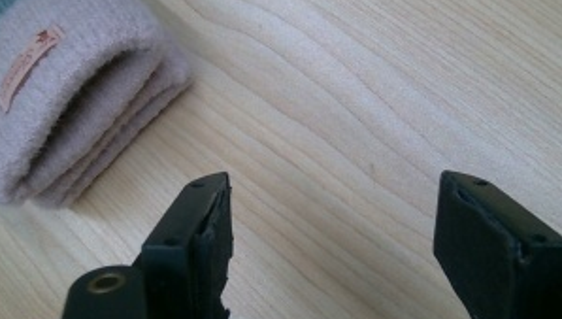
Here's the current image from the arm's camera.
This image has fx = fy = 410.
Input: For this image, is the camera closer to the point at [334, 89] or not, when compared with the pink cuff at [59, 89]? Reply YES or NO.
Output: NO
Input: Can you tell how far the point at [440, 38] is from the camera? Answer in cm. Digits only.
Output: 16.6
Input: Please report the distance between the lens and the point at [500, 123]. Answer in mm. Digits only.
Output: 156
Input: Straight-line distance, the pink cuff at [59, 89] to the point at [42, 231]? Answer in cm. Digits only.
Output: 6.4
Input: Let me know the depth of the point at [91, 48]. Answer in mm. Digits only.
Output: 130
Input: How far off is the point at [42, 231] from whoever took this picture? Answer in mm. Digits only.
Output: 160
